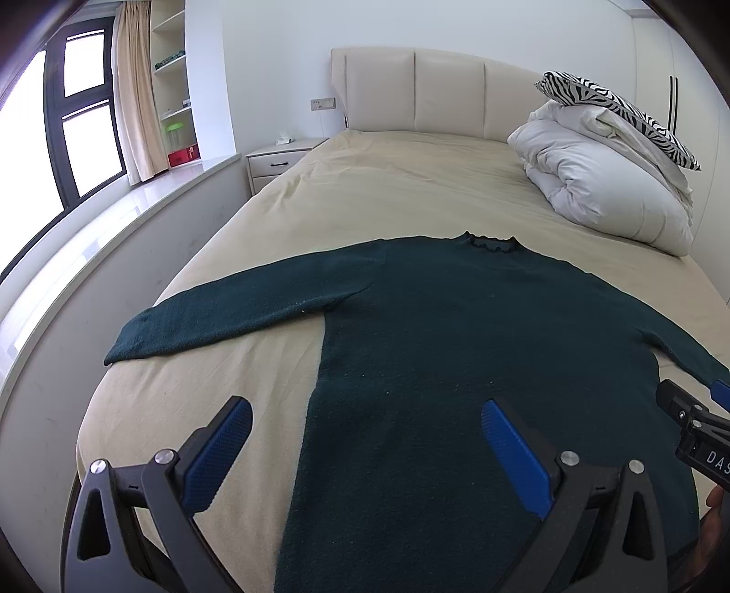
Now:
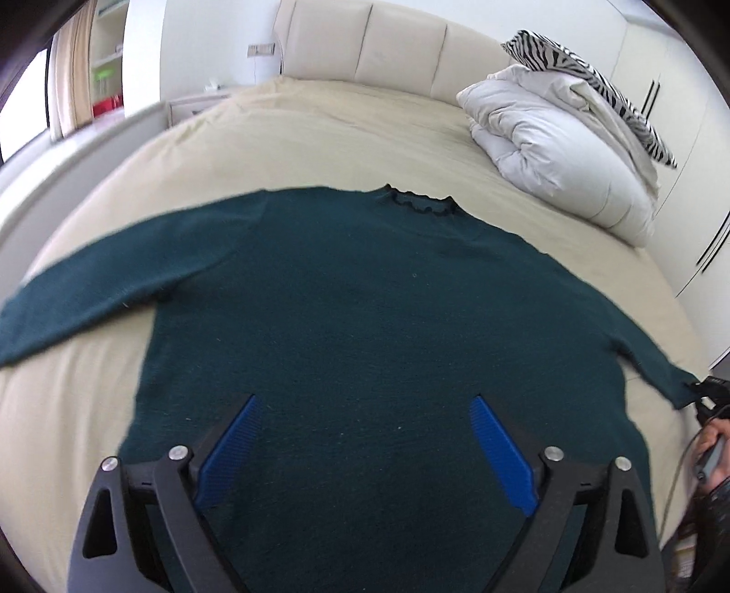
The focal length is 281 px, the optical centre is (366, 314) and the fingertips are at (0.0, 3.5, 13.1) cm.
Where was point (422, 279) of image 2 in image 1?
[496, 299]
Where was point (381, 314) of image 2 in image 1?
[471, 320]
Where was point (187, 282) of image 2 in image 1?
[345, 300]
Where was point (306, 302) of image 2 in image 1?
[425, 313]
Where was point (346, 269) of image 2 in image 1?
[447, 293]
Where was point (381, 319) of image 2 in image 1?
[472, 323]
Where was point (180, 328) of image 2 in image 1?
[347, 327]
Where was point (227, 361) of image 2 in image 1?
[384, 345]
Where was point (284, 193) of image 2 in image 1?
[396, 242]
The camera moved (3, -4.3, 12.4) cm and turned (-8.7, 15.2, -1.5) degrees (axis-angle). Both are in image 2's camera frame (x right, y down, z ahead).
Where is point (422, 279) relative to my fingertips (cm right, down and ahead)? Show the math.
In image 1: (496, 299)
Lens distortion: too large to triangulate
Estimated depth ≈ 24.2 cm
Right of the camera ≈ 5.0 cm
Down from the camera ≈ -3.1 cm
From the fingertips = (right, down, depth) - fingertips = (5.0, -3.1, 24.2) - (0.0, 3.5, 13.1) = (5.0, -6.6, 11.1) cm
Between the fingers? no
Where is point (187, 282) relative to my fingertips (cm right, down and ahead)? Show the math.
In image 1: (345, 300)
Lens distortion: too large to triangulate
Estimated depth ≈ 18.7 cm
Right of the camera ≈ -14.1 cm
Down from the camera ≈ -2.5 cm
From the fingertips = (right, down, depth) - fingertips = (-14.1, -2.5, 18.7) - (0.0, 3.5, 13.1) = (-14.1, -6.0, 5.6) cm
Between the fingers? no
